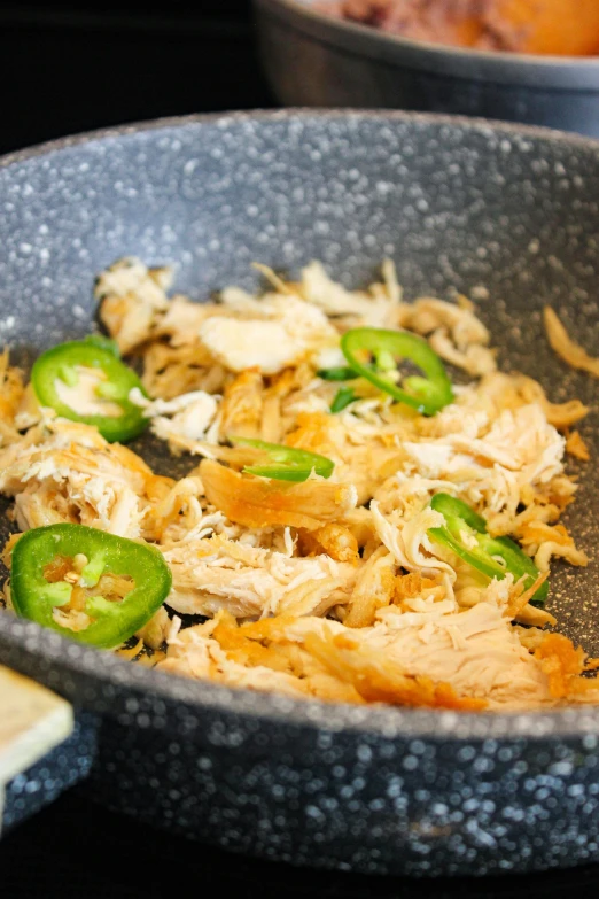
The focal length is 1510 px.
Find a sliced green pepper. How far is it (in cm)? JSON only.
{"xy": [98, 565], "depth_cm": 30.9}
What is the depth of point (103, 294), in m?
0.400
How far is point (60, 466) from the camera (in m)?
0.336
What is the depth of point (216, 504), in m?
0.339
